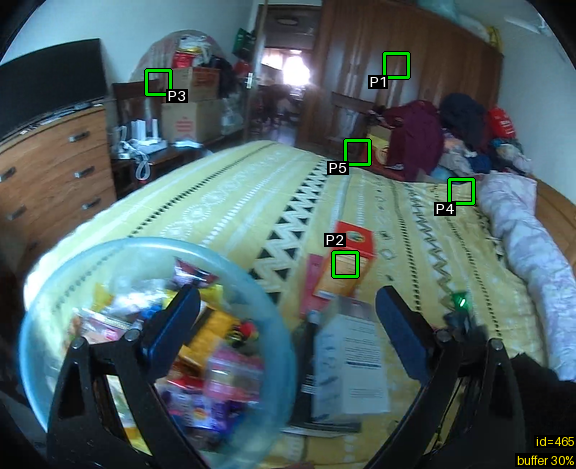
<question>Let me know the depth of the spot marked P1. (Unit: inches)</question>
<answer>54.7</answer>
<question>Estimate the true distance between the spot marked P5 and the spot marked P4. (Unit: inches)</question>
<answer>38.6</answer>
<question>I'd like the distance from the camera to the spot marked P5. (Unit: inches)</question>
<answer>70.4</answer>
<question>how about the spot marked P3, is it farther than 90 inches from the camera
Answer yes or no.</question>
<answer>No</answer>
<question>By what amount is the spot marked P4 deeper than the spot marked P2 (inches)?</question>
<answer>28.1</answer>
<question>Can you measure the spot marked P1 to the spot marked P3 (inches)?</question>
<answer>79.1</answer>
